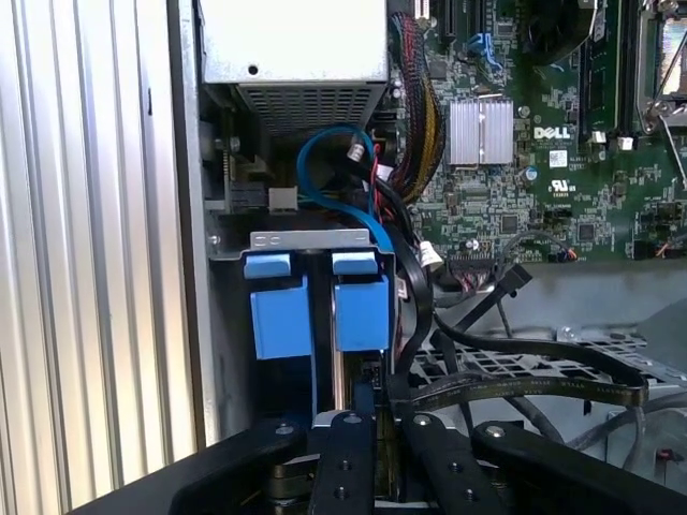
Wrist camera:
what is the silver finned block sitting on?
it's sitting on the green circuit board.

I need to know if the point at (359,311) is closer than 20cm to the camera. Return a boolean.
true

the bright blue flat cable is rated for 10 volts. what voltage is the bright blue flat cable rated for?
it's rated for 10 volts.

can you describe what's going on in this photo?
a black gripper is reaching into an open dell computer case. inside there's a green circuit board, a metal box with a vented side, blue plastic tabs and lots of cables. a ridged metallic surface runs along the left side.

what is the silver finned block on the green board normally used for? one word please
cooling

